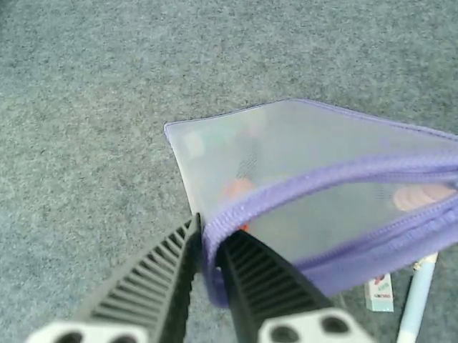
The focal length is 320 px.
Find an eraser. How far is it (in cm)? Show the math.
Pixel: (379, 293)
Edges: (365, 295), (392, 292)
Apparent size = √((392 − 365)² + (295 − 292)²) = 27 px
Actual size ≈ 2.1 cm
Depth = focal length × actual size ÷ apparent size = 320 × 2.1 ÷ 27 = 24.9 cm
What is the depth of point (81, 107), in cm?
31.9
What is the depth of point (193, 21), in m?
0.341
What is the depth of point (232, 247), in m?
0.110
